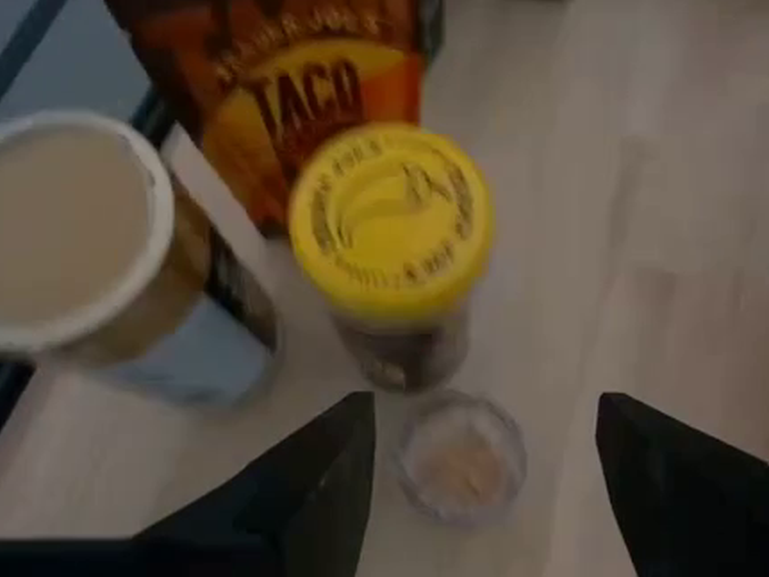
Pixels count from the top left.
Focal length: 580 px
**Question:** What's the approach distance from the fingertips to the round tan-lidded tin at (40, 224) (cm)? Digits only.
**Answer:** 3.3

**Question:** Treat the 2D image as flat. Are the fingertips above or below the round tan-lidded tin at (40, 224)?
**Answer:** below

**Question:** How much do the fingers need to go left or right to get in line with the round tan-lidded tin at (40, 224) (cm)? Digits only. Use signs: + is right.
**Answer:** -10.0

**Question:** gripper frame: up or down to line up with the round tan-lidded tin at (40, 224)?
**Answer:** up

